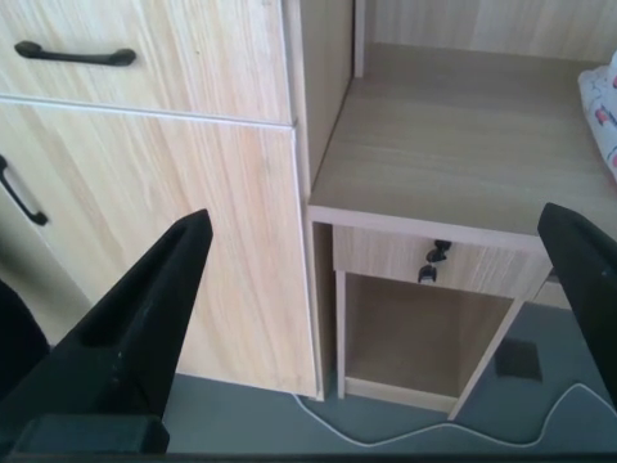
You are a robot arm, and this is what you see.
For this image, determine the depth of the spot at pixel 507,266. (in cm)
Looks like 51.0 centimeters.

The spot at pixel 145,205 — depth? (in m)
Roughly 0.562 meters.

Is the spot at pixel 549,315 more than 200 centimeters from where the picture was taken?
No.

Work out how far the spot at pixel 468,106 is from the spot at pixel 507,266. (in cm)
I get 25.5 centimeters.

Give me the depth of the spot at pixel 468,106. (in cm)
Somewhere near 61.9 centimeters.

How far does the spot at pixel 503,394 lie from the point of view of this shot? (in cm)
Somewhere near 97.1 centimeters.

